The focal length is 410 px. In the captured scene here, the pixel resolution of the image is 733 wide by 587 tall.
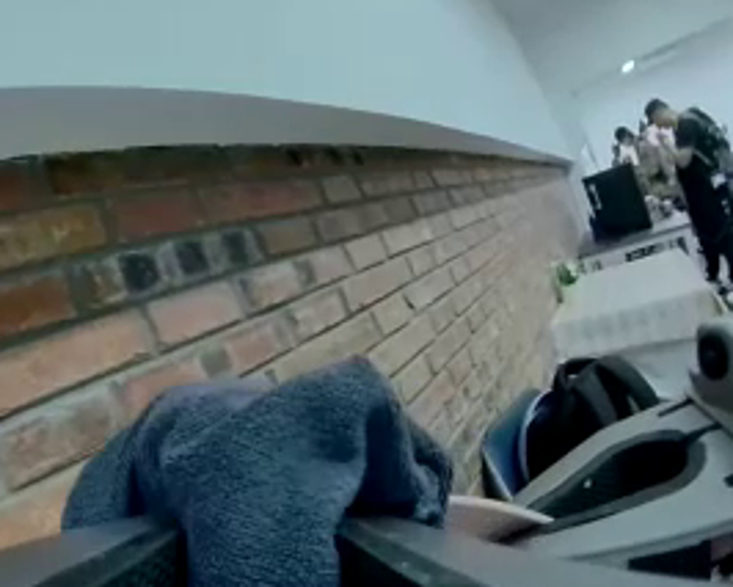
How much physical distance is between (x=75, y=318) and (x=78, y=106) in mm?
181

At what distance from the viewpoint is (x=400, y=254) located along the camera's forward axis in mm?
793

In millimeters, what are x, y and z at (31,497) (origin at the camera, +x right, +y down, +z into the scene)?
(-250, 162, 230)

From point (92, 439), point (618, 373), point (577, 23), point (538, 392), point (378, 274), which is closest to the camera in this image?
point (92, 439)

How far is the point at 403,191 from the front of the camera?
0.883m

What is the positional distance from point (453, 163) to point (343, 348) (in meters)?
0.801

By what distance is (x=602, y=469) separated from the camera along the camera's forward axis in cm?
16.9

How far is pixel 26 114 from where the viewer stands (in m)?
0.204

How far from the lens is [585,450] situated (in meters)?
0.193

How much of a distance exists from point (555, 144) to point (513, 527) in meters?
2.841

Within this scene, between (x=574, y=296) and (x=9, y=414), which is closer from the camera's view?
(x=9, y=414)

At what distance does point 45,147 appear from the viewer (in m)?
0.253

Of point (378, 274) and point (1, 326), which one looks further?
point (378, 274)

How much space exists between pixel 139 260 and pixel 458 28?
136.6 centimetres

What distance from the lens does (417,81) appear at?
2.389ft

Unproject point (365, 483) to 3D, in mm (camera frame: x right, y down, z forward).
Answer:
(1, 48, 100)

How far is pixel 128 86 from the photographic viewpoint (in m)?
0.243

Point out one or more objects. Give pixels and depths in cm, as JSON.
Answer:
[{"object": "bunched dark blue cloth", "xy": [265, 511], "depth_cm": 8.1}]
